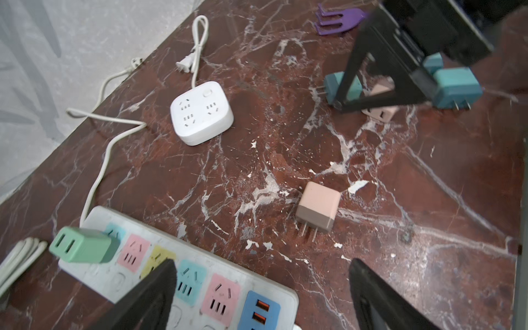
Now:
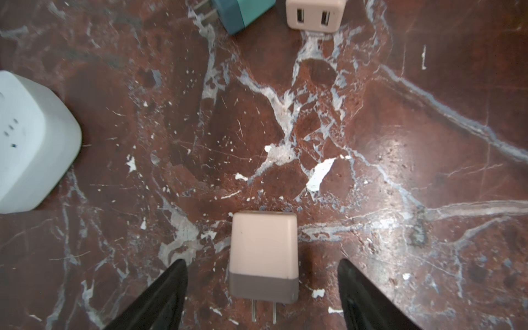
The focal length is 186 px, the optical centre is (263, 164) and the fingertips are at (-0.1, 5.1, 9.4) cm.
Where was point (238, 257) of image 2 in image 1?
[305, 199]
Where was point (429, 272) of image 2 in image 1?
[407, 258]
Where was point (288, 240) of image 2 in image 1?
[334, 201]
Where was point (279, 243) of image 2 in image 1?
[328, 200]
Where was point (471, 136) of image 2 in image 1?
[450, 198]
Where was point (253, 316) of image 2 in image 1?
[296, 242]
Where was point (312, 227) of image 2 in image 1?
[345, 210]
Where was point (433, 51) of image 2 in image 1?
[438, 149]
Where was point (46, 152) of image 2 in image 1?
[221, 122]
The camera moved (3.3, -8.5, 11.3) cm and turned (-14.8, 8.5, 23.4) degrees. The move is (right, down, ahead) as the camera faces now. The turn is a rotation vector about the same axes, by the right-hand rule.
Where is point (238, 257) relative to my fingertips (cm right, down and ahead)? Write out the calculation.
In image 1: (305, 199)
Lens distortion: small
Corrected for the turn = (305, 199) rotated by (14.8, -8.5, -23.4) degrees = (278, 138)
Disparity in y = 138 − 257 = -119 px
Pixels from centre = 138 − 164 = -26 px
Depth = (focal length × move down − pixels from centre × move ahead) / disparity = (186 × (-8.5) − (-26) × 11.3) / (-119) = (-1581 − (-293.8)) / (-119) = -1287.2 / (-119) = 10.8 cm
Right of the camera ≈ -1.4 cm
Down from the camera ≈ 5.1 cm
From the fingertips = (right, down, depth) − fingertips = (-1.4, 5.1, 10.8) − (-0.1, 5.1, 9.4) = (-1.3, 0.0, 1.4) cm
Between the fingers? maybe
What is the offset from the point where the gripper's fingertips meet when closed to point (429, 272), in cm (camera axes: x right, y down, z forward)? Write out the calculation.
In image 1: (407, 258)
Lens distortion: small
Corrected for the turn = (407, 258) rotated by (14.8, -8.5, -23.4) degrees = (374, 150)
Disparity in y = 150 − 272 = -122 px
Pixels from centre = 150 − 164 = -14 px
Depth = (focal length × move down − pixels from centre × move ahead) / disparity = (186 × (-8.5) − (-14) × 11.3) / (-122) = (-1581 − (-158.2)) / (-122) = -1422.8 / (-122) = 11.7 cm
Right of the camera ≈ 10.5 cm
Down from the camera ≈ 6.5 cm
From the fingertips = (right, down, depth) − fingertips = (10.5, 6.5, 11.7) − (-0.1, 5.1, 9.4) = (10.6, 1.4, 2.3) cm
Between the fingers? no
